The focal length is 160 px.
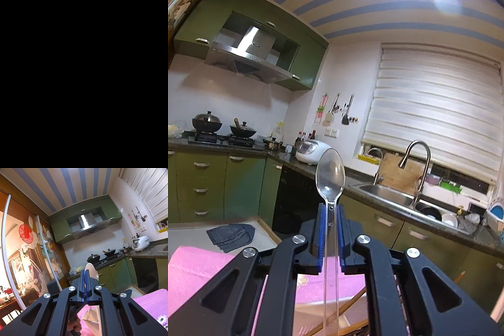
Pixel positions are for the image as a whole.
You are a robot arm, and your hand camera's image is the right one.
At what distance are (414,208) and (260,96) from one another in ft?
6.513

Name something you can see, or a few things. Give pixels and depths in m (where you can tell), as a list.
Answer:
- tall faucet (428,160): 1.011 m
- rice cooker (309,152): 1.309 m
- clear plastic spoon (330,176)

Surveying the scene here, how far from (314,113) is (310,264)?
1932mm

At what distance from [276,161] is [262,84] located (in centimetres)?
109.5

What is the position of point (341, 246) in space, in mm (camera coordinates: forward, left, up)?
(75, -3, -41)

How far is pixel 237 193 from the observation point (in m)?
1.267

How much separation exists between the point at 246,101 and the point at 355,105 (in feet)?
4.150

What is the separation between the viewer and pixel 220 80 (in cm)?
118.5

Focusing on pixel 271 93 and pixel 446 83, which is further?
pixel 271 93

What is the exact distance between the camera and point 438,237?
23.39 inches

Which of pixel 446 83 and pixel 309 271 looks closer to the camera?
pixel 309 271

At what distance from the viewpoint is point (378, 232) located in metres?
0.783

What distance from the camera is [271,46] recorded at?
1239 mm

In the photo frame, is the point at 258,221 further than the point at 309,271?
Yes

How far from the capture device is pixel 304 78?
5.406 feet

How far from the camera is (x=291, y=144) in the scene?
1899mm

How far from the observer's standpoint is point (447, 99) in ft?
3.549

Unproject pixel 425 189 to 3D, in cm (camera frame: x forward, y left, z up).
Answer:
(114.4, -73.5, -16.9)
